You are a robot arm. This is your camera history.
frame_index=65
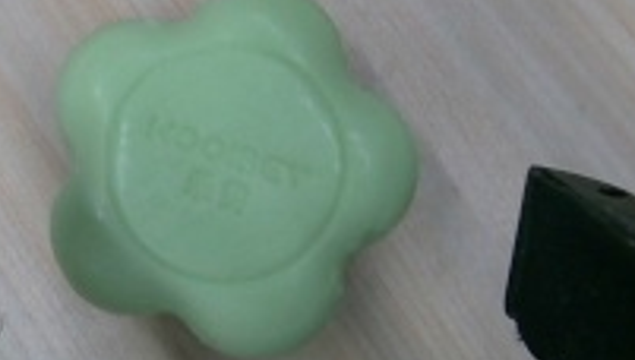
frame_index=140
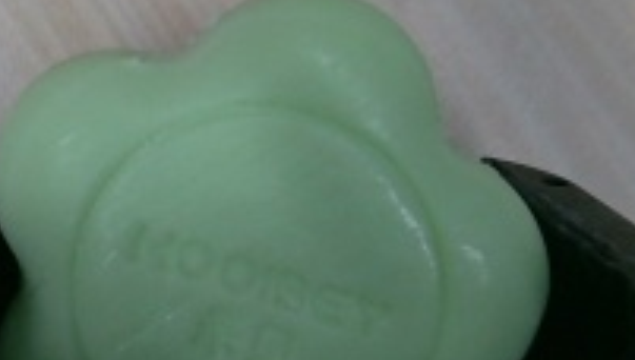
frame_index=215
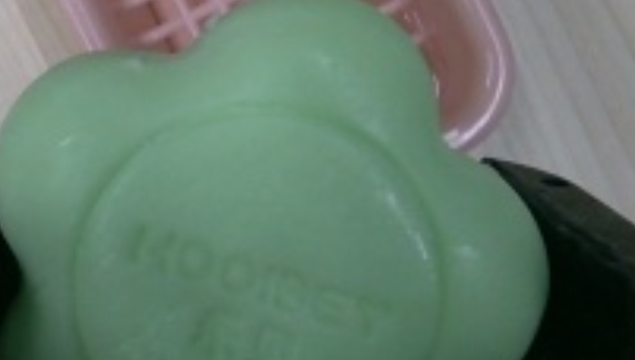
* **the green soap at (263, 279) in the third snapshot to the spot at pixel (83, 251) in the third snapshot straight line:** 0.017 m.
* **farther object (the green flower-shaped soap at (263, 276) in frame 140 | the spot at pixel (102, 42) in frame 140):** The spot at pixel (102, 42) in frame 140.
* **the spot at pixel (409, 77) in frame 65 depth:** 0.152 m.
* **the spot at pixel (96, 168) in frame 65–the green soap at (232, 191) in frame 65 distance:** 0.022 m.
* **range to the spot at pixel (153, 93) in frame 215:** 0.065 m.
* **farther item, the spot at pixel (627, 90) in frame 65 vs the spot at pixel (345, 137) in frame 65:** The spot at pixel (627, 90) in frame 65.
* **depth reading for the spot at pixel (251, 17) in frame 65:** 0.114 m.
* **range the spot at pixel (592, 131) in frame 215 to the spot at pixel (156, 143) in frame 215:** 0.161 m.
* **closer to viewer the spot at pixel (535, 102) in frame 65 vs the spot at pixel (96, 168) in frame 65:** The spot at pixel (96, 168) in frame 65.
